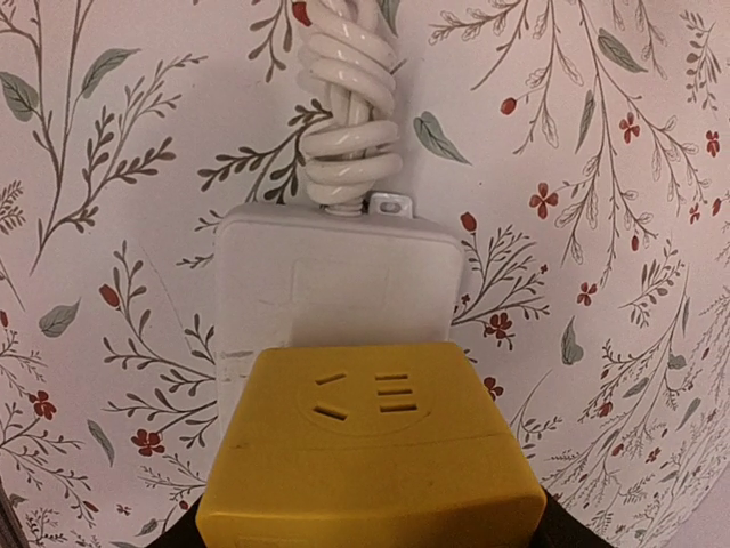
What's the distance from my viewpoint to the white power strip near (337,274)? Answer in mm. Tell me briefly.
121 millimeters or so.
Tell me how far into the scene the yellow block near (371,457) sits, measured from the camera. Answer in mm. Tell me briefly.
Looks like 63 millimeters.
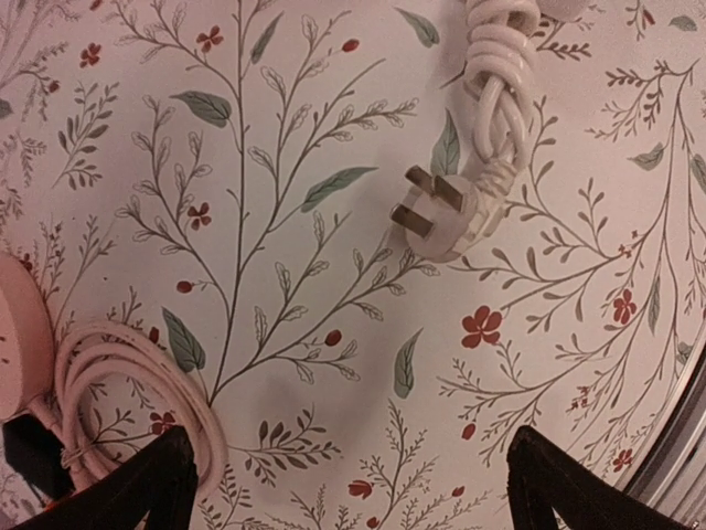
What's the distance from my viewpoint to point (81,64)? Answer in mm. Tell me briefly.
157 millimeters or so.
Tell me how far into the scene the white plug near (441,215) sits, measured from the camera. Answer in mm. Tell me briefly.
Looks like 133 millimeters.
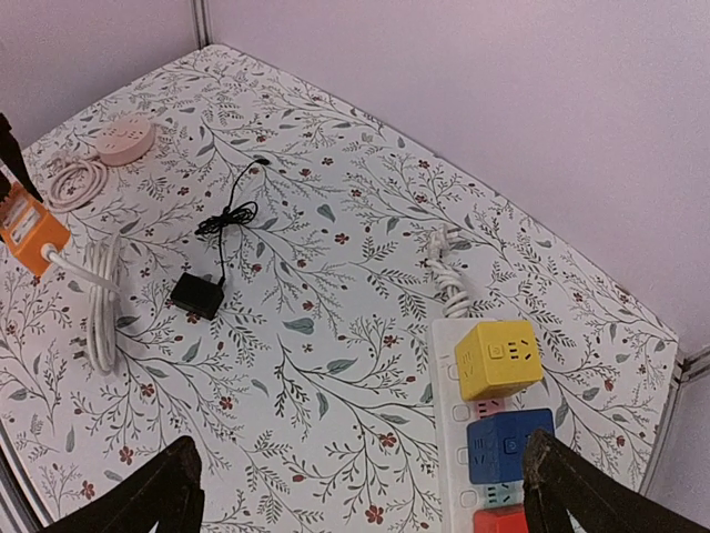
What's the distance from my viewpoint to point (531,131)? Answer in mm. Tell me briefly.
442 millimeters or so.
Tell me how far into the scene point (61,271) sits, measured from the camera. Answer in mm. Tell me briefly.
Looks like 397 millimeters.
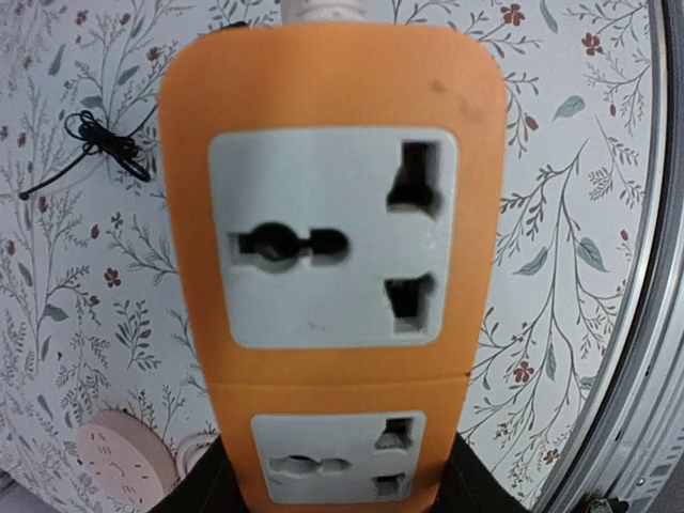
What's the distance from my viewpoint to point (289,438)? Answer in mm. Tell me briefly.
65 millimeters or so.
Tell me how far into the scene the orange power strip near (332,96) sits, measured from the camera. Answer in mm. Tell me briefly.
Looks like 44 millimeters.
